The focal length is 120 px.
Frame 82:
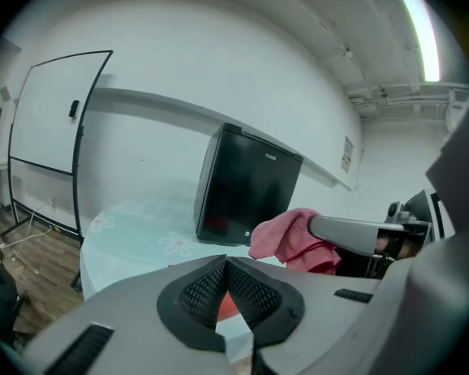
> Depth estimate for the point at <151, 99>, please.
It's about 70.5cm away.
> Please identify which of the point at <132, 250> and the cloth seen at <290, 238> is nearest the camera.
the cloth seen at <290, 238>
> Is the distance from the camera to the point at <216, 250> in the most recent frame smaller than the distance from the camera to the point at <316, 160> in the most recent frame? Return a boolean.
True
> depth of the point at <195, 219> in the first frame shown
56.6cm or so.
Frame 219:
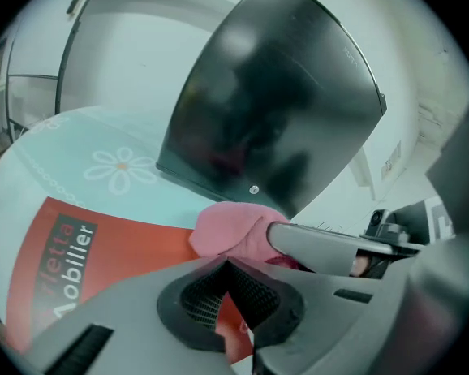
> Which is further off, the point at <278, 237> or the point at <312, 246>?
The point at <278, 237> sits farther back.
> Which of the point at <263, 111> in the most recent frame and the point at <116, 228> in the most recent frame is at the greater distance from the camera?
The point at <263, 111> in the most recent frame lies farther out.
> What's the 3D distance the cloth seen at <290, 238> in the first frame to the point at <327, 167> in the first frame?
About 180.4cm.
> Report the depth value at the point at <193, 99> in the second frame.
The point at <193, 99> in the second frame sits about 16.1cm away.
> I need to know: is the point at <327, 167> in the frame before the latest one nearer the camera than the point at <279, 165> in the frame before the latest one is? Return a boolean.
False
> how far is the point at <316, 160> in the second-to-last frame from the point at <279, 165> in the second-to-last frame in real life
Somewhere around 119.1cm.
